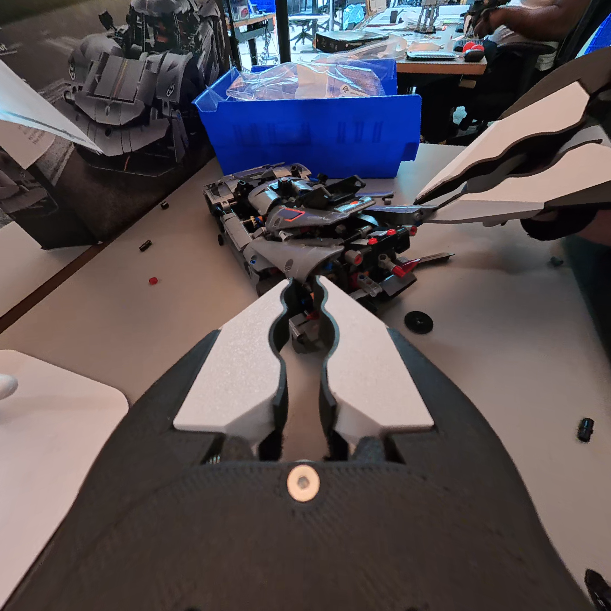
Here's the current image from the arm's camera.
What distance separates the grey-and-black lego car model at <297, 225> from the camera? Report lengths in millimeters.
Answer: 170 mm
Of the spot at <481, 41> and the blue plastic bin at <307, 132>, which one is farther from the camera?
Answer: the spot at <481, 41>
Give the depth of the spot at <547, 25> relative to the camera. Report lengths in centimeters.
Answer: 109.7 cm
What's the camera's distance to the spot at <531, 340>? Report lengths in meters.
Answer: 0.212 m
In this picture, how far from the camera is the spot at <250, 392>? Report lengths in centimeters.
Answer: 7.1 cm
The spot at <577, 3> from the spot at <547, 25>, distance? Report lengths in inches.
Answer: 3.5 in
